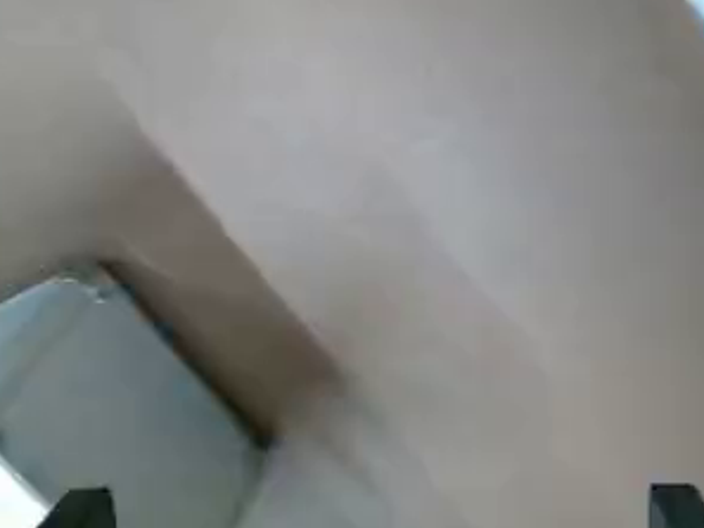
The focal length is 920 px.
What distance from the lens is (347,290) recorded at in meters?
0.461

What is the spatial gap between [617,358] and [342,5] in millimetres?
212

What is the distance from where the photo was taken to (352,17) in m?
0.372

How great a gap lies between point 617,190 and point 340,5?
141 millimetres

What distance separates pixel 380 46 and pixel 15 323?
0.230 m

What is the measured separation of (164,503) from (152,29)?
0.230 meters

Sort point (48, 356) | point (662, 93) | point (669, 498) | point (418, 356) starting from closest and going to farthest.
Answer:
point (669, 498) < point (662, 93) < point (48, 356) < point (418, 356)

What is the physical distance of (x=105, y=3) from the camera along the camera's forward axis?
1.322 ft

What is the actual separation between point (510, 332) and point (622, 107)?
0.133 meters

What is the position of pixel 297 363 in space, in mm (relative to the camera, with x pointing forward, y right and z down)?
(502, -28, 52)

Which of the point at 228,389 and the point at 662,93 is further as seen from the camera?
the point at 228,389

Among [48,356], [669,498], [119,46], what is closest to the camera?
[669,498]

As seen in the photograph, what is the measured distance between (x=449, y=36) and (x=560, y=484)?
26.2cm

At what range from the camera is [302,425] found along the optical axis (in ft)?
1.738

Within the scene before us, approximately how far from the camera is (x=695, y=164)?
367mm

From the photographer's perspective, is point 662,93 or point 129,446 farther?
point 129,446

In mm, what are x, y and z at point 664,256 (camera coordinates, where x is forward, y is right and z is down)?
(397, 139, -3)

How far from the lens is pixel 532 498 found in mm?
513

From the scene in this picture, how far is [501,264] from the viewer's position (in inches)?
16.72

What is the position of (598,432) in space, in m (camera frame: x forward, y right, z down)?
(0.470, 0.127, 0.086)

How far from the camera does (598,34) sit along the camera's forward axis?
1.134ft

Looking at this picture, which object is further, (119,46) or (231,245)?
(231,245)

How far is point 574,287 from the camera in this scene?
0.421 meters
